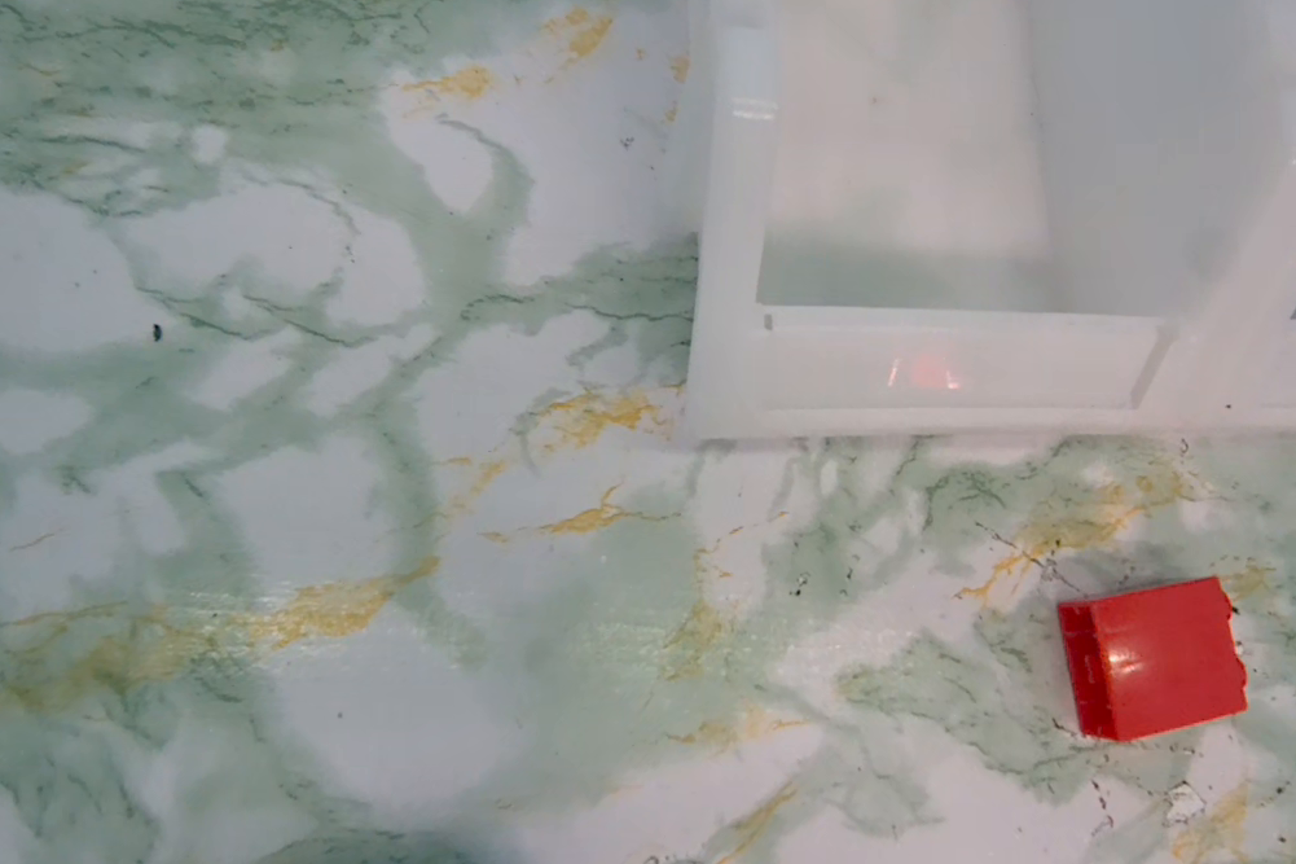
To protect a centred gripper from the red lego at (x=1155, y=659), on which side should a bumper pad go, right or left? Right
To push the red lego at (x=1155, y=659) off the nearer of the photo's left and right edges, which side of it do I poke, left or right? Left
